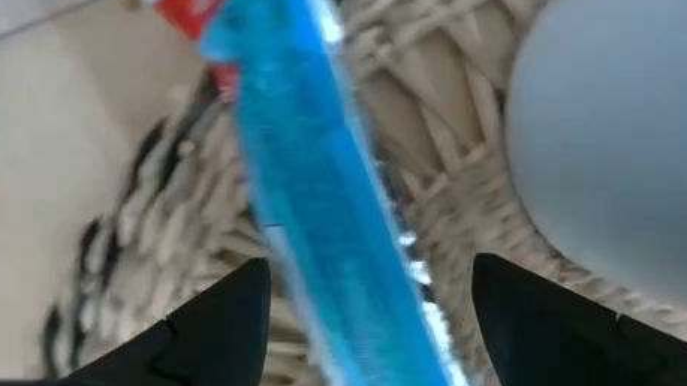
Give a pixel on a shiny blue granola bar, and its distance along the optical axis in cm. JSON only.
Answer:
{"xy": [321, 211], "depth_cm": 9.5}

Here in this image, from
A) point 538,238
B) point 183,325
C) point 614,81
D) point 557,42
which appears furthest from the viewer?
point 538,238

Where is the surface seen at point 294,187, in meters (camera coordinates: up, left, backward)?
(0.001, 0.010, -0.095)

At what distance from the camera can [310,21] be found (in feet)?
0.273

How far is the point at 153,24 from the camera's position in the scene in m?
0.118

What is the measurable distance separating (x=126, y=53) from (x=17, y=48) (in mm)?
25

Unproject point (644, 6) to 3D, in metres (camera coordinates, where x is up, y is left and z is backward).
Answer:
(0.036, -0.058, -0.094)

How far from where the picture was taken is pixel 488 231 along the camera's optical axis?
0.139 meters

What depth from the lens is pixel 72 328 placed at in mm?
121

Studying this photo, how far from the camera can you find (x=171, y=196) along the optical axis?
0.121m

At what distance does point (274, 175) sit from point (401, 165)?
0.047 meters

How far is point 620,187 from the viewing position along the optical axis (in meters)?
0.100

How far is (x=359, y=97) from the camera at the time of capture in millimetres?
127

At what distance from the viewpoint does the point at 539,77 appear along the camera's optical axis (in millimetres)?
121

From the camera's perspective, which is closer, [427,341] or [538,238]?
[427,341]

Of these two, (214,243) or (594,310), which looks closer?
(594,310)

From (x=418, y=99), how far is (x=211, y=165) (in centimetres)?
5.7

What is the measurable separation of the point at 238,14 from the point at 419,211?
7.3cm
